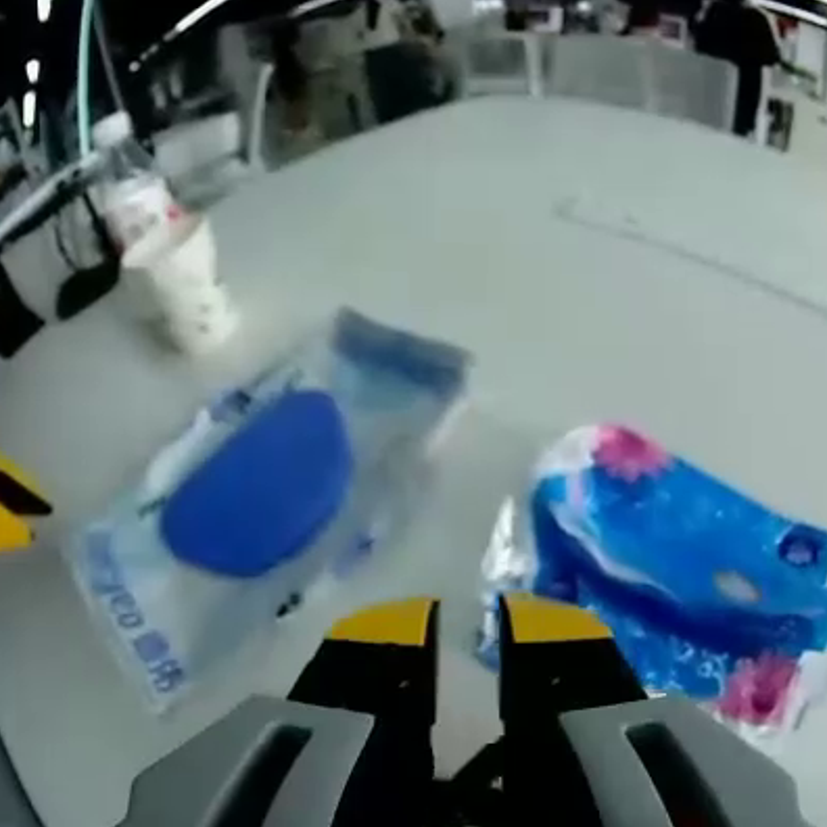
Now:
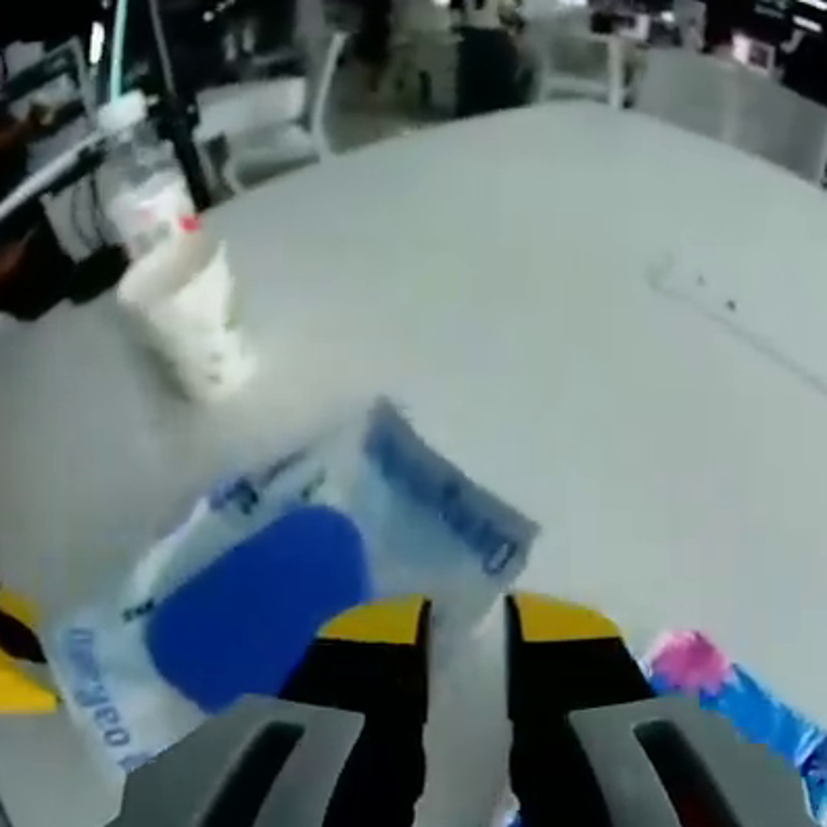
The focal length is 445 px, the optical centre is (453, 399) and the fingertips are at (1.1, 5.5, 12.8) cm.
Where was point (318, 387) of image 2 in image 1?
[292, 321]
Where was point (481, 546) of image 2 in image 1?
[427, 380]
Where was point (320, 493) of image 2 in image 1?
[301, 383]
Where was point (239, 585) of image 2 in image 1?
[240, 461]
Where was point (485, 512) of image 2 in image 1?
[427, 355]
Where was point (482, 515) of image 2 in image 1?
[425, 357]
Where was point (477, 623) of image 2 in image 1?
[431, 438]
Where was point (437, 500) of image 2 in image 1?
[392, 360]
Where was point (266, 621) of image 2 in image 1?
[266, 488]
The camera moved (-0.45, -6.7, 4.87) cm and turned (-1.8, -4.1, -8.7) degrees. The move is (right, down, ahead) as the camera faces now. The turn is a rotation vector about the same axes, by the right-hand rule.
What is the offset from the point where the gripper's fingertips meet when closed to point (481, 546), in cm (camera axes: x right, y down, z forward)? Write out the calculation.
Match in image 1: (427, 380)
Lens distortion: small
Without the rotation = (427, 380) rotated by (1.8, 4.1, 8.7) degrees = (463, 365)
Shift in y = 365 − 546 = -181 px
Pixels from centre = 365 − 399 = -34 px
Depth = (focal length × move down − pixels from centre × move ahead) ÷ shift = (445 × (-6.7) − (-34) × 4.87) ÷ (-181) = (-2981.5 − (-165.58)) ÷ (-181) = -2815.92 ÷ (-181) = 15.6 cm
Right of the camera ≈ 1.0 cm
Down from the camera ≈ 5.3 cm
Offset = (right, down, depth) − fingertips = (1.0, 5.3, 15.6) − (1.1, 5.5, 12.8) = (-0.1, -0.2, 2.8) cm
Between the fingers? no
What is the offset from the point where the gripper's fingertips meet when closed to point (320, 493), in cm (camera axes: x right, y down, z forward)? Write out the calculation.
Match in image 1: (301, 383)
Lens distortion: small
Without the rotation = (301, 383) rotated by (1.8, 4.1, 8.7) degrees = (340, 350)
Shift in y = 350 − 493 = -143 px
Pixels from centre = 350 − 399 = -49 px
Depth = (focal length × move down − pixels from centre × move ahead) ÷ shift = (445 × (-6.7) − (-49) × 4.87) ÷ (-143) = (-2981.5 − (-238.63)) ÷ (-143) = -2742.87 ÷ (-143) = 19.2 cm
Right of the camera ≈ -6.0 cm
Down from the camera ≈ 4.3 cm
Offset = (right, down, depth) − fingertips = (-6.0, 4.3, 19.2) − (1.1, 5.5, 12.8) = (-7.1, -1.2, 6.4) cm
Between the fingers? no
